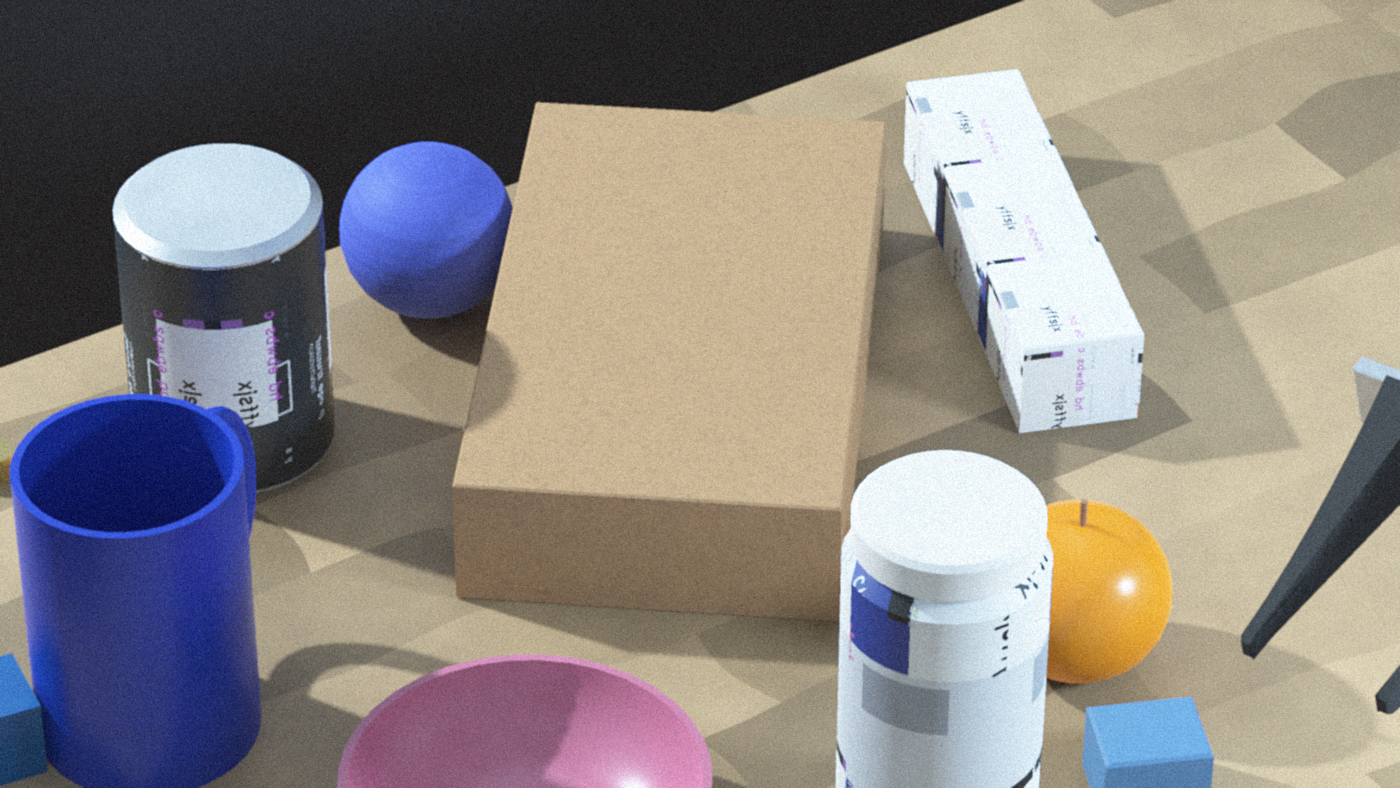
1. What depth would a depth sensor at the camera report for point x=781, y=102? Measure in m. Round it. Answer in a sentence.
The depth at point x=781, y=102 is 2.0 metres.
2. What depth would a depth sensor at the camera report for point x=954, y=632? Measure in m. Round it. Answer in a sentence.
The depth at point x=954, y=632 is 1.5 metres.
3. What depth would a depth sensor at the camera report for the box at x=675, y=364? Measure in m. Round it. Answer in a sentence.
The depth at the box at x=675, y=364 is 1.7 metres.
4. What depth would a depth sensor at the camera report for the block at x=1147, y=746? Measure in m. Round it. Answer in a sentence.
The depth at the block at x=1147, y=746 is 1.6 metres.
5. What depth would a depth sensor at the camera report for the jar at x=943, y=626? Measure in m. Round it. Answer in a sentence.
The depth at the jar at x=943, y=626 is 1.5 metres.
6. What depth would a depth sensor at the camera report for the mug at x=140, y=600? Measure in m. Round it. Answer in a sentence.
The depth at the mug at x=140, y=600 is 1.6 metres.
